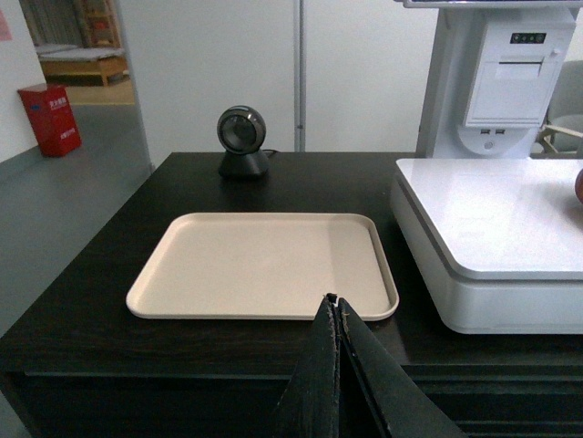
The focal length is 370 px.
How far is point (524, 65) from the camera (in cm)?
53.2
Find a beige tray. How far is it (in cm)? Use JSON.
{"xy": [217, 265], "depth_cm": 48.2}
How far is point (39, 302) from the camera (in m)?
0.425
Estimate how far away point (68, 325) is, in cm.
39.6
